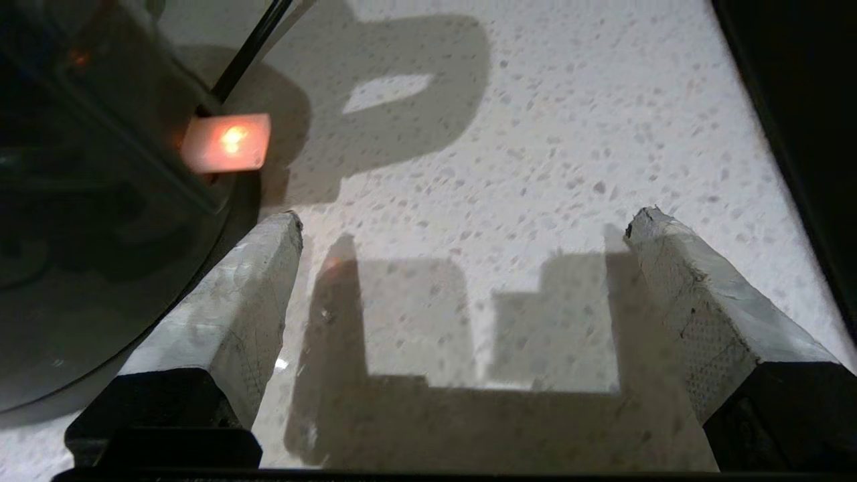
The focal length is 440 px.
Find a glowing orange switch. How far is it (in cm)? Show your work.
Pixel: (228, 142)
Opposite edges: (180, 147), (268, 141)
Size in pixels = sqrt((268 - 180)^2 + (147 - 141)^2) = 88 px
True size: about 2.5 cm
Distance = focal length * true size / size in pixels = 440 * 2.5 / 88 = 12.5 cm
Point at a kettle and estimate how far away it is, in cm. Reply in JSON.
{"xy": [80, 201], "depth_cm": 10.2}
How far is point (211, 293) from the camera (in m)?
0.091
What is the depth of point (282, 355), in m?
0.134
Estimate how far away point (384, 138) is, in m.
0.170
